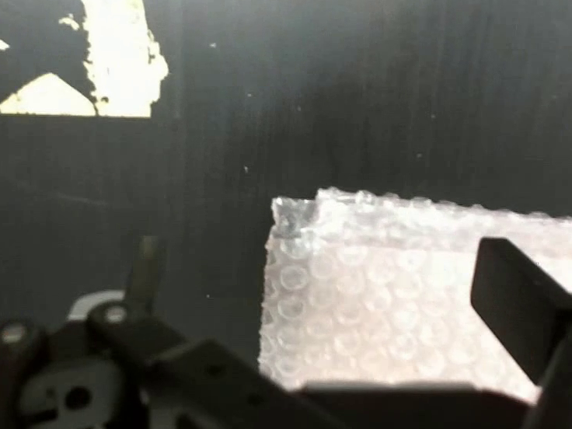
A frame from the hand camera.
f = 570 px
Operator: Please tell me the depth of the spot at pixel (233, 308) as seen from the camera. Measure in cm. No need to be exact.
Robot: 25 centimeters.
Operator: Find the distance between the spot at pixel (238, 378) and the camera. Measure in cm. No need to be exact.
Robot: 9 centimeters.
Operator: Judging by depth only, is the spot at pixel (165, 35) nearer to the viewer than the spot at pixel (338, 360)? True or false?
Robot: True.
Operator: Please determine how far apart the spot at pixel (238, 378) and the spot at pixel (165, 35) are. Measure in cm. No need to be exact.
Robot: 16 centimeters.
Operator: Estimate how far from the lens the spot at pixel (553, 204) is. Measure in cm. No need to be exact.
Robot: 23 centimeters.
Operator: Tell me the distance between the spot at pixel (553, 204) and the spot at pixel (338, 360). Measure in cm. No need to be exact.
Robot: 10 centimeters.
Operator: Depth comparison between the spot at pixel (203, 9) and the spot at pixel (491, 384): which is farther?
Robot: The spot at pixel (491, 384).
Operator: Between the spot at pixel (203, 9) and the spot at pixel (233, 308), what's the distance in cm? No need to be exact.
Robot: 12 centimeters.
